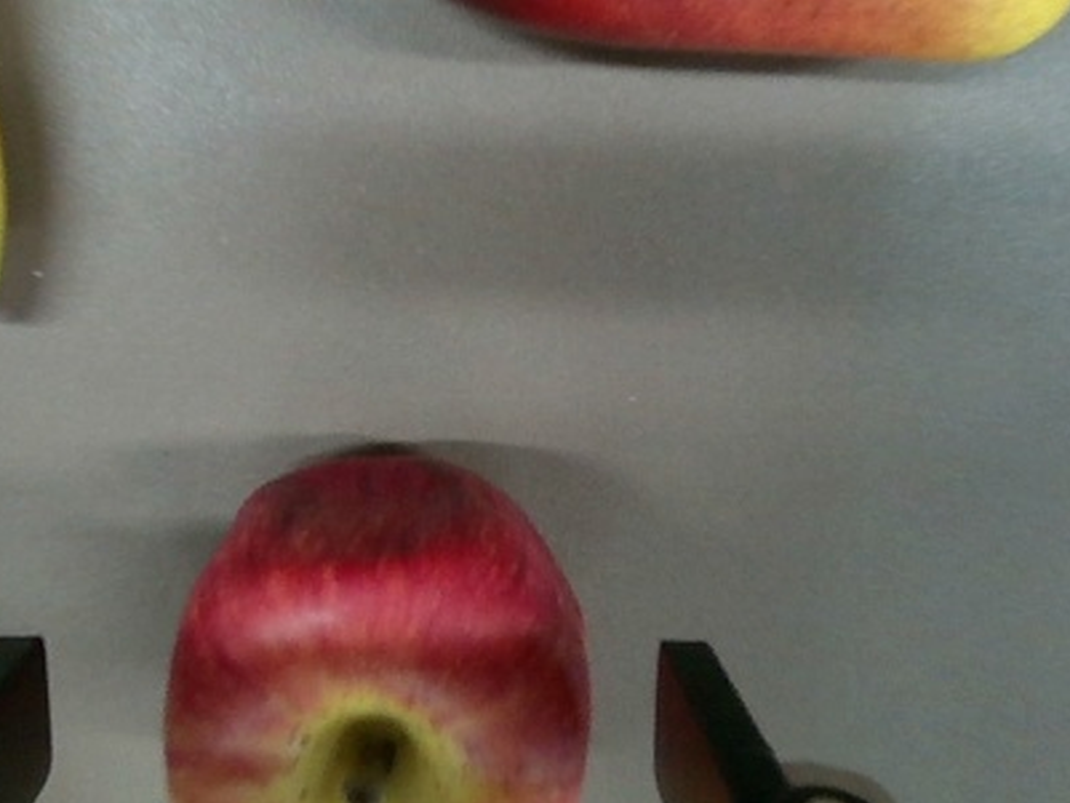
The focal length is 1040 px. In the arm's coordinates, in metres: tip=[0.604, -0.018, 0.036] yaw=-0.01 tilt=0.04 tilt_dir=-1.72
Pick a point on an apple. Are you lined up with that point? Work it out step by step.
Apple: pixel (382, 689)
Going straight down, the gripper lands at: (351, 698)
Offset right in the picture: about 0.006 m
Offset up in the picture: about 0.013 m
Picture right, in the arm's axes = (cos(yaw), sin(yaw)) = (cos(-0.01), sin(-0.01)) = (1.000, -0.010)
Picture up, in the arm's axes = (-sin(yaw), cos(yaw)) = (0.010, 1.000)
Move = offset right * picture right + offset up * picture up = 0.006 * (1.000, -0.010) + 0.013 * (0.010, 1.000) = (0.006, 0.013) m
New position = tip + move = (0.604, -0.018) + (0.006, 0.013) = (0.610, -0.005) m
Distance to move = sqrt(0.006^2 + 0.013^2) = 0.014 m
Lined up (within 0.02 m)? 0.014 < 0.02, so yes
